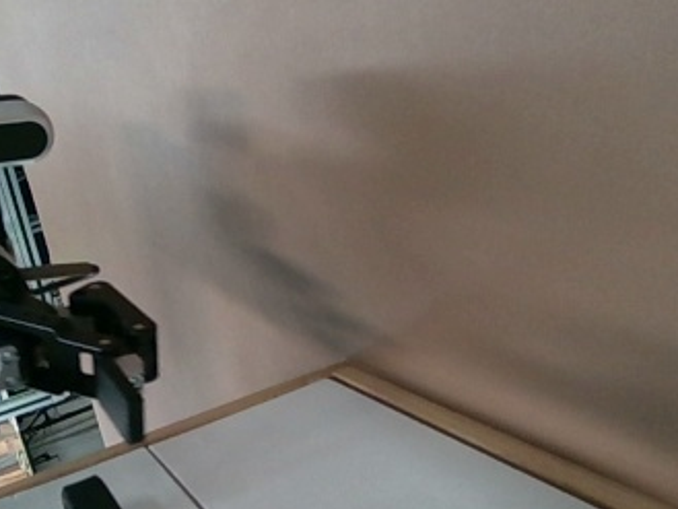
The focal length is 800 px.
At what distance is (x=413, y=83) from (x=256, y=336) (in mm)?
258

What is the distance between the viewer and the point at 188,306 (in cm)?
62.8

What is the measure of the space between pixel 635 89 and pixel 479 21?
6.2cm

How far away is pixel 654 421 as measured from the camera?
248 millimetres

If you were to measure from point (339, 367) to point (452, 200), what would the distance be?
0.465 feet

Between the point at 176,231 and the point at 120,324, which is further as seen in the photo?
the point at 176,231

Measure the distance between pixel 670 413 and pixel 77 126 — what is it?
2.211ft

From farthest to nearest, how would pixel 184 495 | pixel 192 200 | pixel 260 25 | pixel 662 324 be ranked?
pixel 192 200 > pixel 260 25 > pixel 184 495 > pixel 662 324

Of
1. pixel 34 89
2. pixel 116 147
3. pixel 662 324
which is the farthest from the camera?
pixel 34 89

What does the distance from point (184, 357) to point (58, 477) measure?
0.36 meters

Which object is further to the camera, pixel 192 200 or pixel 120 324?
pixel 192 200

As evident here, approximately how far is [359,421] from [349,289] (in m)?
0.07

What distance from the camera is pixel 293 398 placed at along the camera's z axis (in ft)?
1.25

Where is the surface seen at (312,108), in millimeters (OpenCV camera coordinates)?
(-13, -66, 371)

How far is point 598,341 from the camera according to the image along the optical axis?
0.26m

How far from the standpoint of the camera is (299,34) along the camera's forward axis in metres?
0.36

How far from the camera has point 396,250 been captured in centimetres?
34.3

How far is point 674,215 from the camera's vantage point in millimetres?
222

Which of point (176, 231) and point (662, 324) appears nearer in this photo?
point (662, 324)

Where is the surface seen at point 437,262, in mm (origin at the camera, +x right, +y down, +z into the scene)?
(38, 4, 320)

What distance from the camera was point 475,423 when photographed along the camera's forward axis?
0.32 meters

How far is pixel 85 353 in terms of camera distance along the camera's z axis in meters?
0.35

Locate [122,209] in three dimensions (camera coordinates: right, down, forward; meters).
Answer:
(-0.201, -0.042, 0.725)
